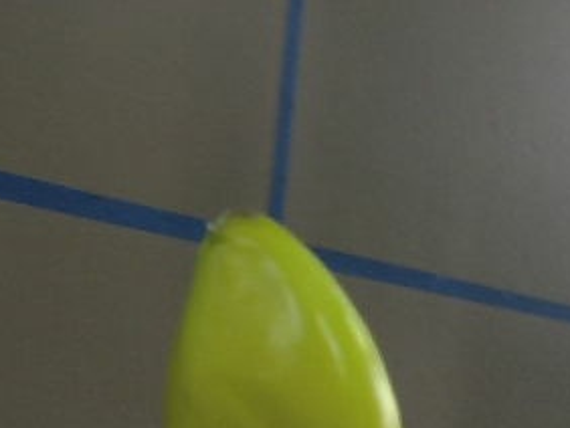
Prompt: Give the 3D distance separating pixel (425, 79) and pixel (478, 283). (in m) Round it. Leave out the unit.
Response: 0.12

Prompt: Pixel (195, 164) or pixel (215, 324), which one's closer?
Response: pixel (215, 324)

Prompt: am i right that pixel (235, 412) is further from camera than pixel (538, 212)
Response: No.

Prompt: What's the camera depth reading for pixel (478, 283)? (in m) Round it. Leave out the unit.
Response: 0.54

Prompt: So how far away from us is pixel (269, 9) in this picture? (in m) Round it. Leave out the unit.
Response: 0.42

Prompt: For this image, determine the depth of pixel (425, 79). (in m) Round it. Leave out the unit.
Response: 0.50

